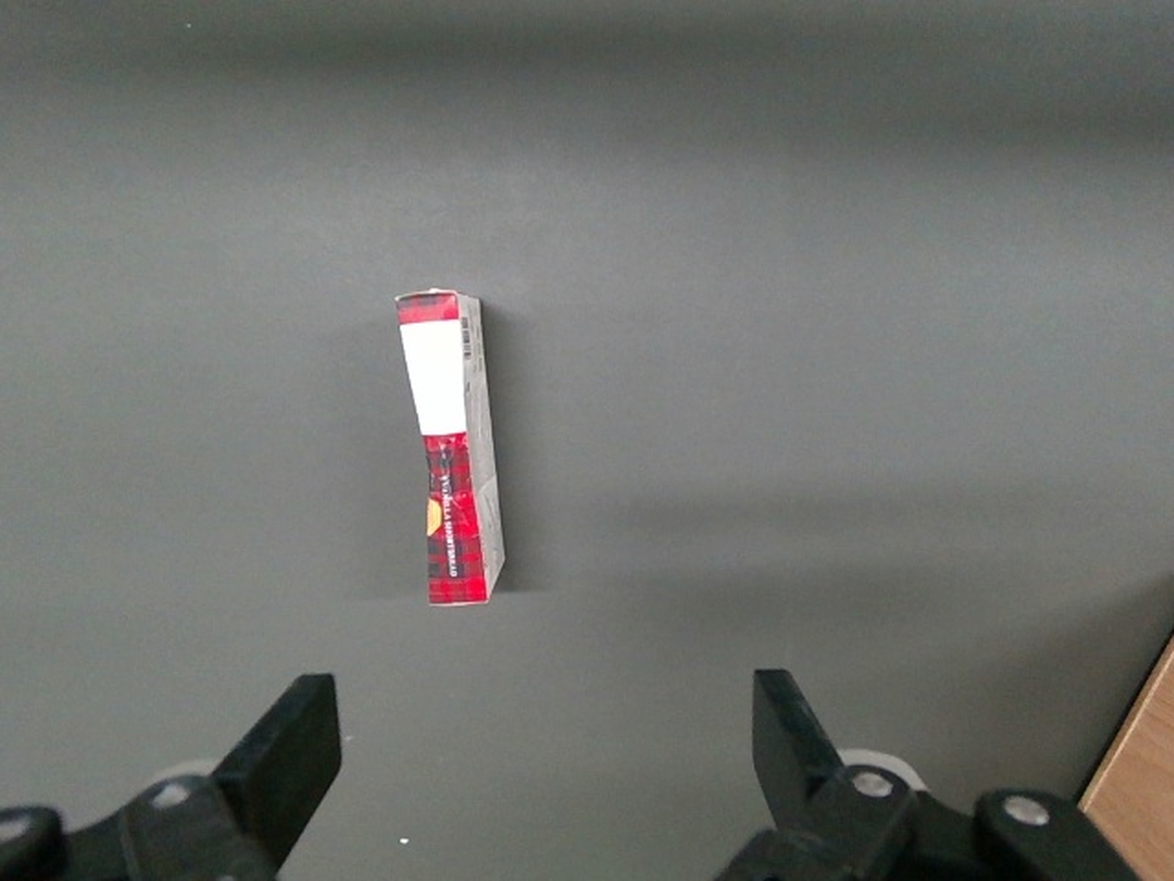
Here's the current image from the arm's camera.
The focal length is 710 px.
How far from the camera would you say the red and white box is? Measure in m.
0.438 m
